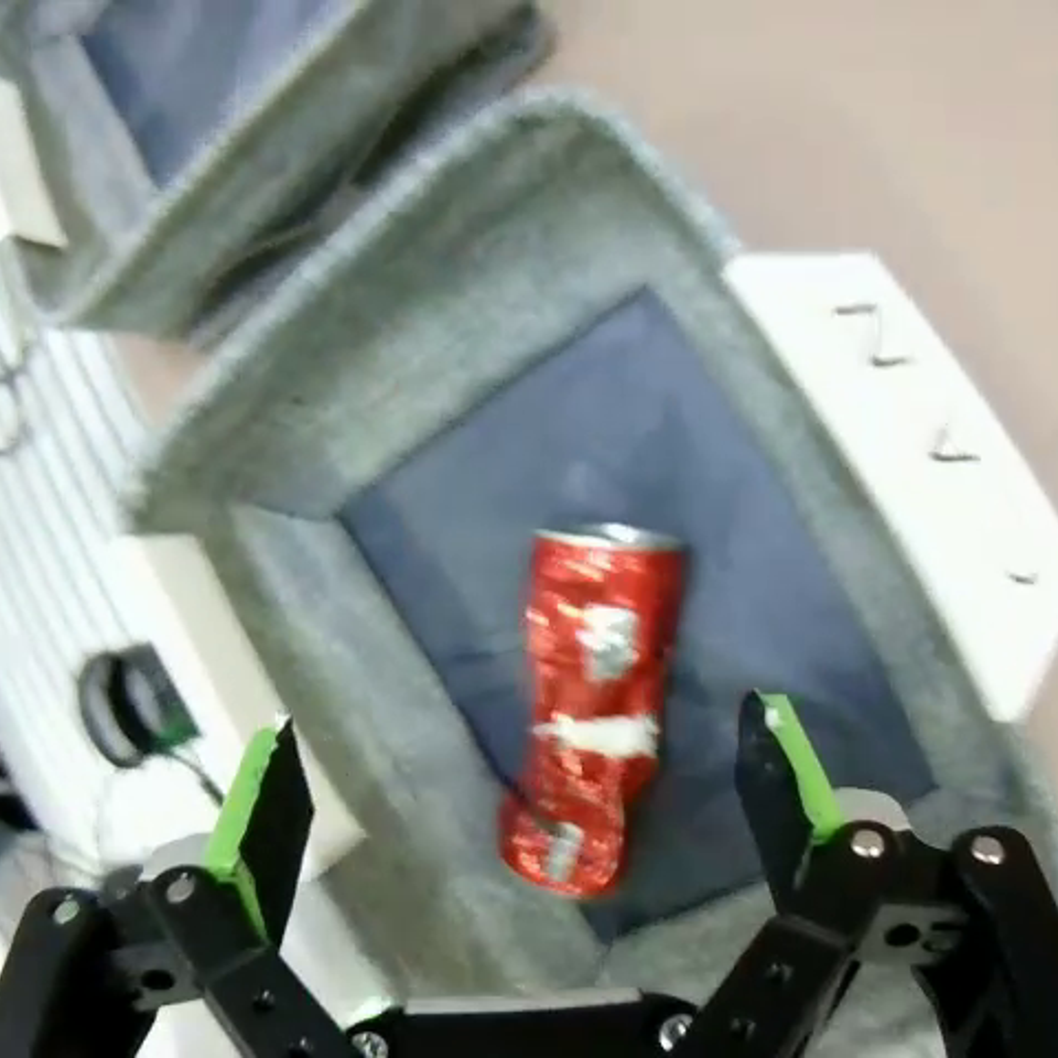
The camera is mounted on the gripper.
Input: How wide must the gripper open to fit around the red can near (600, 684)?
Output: 46 mm
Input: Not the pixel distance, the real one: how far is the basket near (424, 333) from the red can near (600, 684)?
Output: 140 mm
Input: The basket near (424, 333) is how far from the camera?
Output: 288 mm
